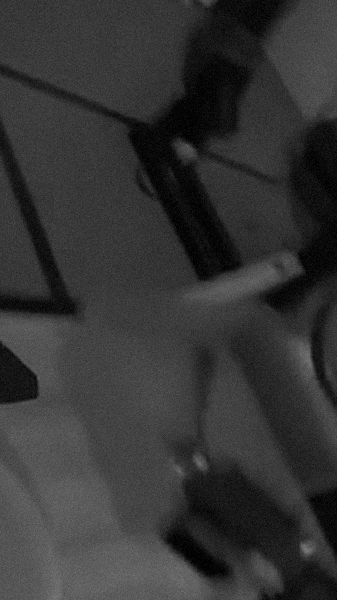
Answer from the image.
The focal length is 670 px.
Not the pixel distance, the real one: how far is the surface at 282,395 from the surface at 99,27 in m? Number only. 2.82
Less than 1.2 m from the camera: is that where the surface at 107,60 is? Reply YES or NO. NO
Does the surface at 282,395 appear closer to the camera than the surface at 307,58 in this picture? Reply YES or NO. YES
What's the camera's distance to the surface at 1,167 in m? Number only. 1.93
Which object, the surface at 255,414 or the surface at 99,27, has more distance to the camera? surface at 99,27
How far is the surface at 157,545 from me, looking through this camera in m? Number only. 0.47
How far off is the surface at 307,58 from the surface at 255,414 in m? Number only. 3.77
